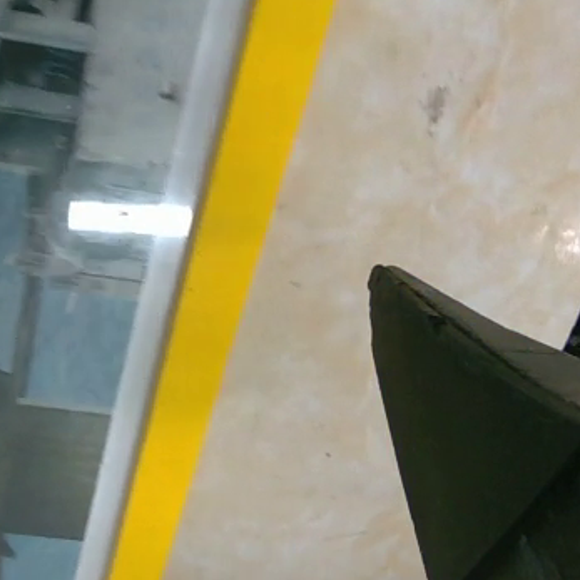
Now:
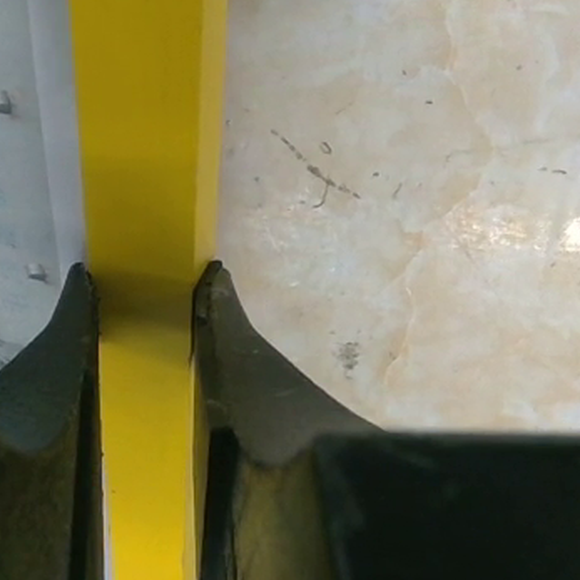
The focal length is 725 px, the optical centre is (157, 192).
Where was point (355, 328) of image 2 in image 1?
[447, 69]
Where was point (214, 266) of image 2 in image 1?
moved
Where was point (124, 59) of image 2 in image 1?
out of view
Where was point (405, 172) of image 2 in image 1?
out of view
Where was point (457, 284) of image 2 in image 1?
[555, 11]
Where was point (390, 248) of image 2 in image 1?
out of view
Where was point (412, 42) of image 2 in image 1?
out of view
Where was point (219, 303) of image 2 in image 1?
on the gripper
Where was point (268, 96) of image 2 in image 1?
out of view
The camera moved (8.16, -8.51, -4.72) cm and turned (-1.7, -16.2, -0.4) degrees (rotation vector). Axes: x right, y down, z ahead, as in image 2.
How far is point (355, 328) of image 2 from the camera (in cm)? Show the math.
Same point in image 1: (447, 69)
Lens distortion: small
Corrected for the turn = (447, 69) rotated by (1.7, 16.2, 0.4) degrees = (728, 26)
Shift in x = 728 - 355 = 373 px
Pixels from centre = 728 - 157 = 571 px
Depth = (focal length * move right - pixels from centre * move ahead) / shift = (725 * 8.16 - 571 * (-4.72)) / 373 = (5916 - (-2695.12)) / 373 = 8611.12 / 373 = 23.1 cm
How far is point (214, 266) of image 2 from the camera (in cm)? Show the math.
Same point in image 1: it moved, so can't triangulate
Depth ≈ 14.3 cm
